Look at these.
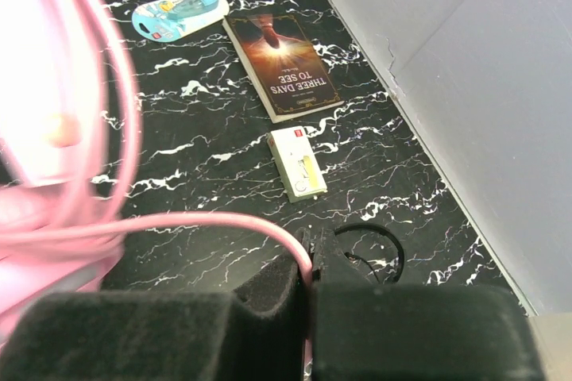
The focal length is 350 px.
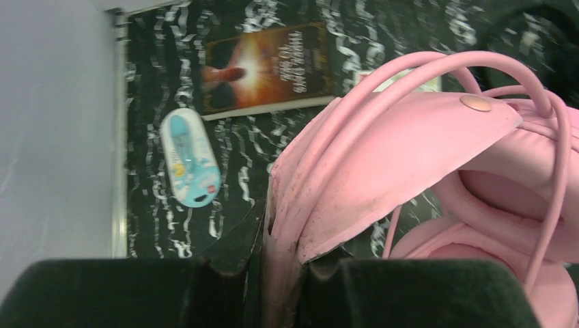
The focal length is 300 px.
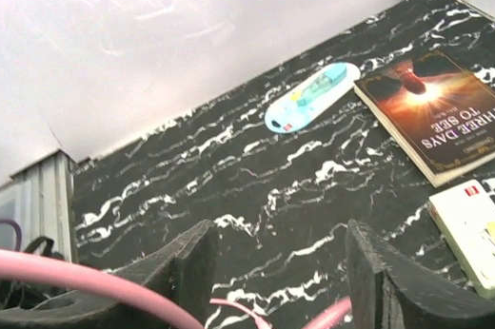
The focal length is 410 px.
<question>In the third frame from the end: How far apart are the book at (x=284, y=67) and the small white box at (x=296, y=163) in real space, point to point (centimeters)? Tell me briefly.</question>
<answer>Just about 19.8 centimetres.</answer>
